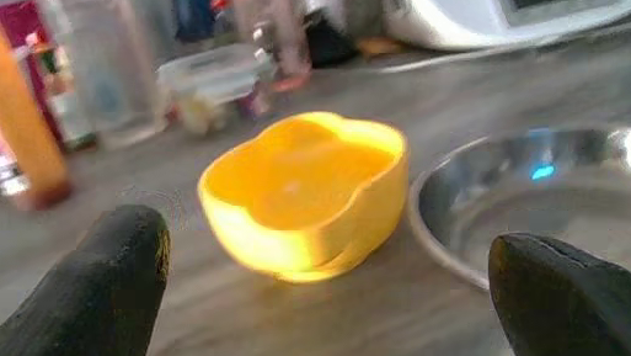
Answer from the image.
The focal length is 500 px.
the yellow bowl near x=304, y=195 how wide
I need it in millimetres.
106 mm.
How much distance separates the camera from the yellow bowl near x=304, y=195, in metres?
0.29 m.
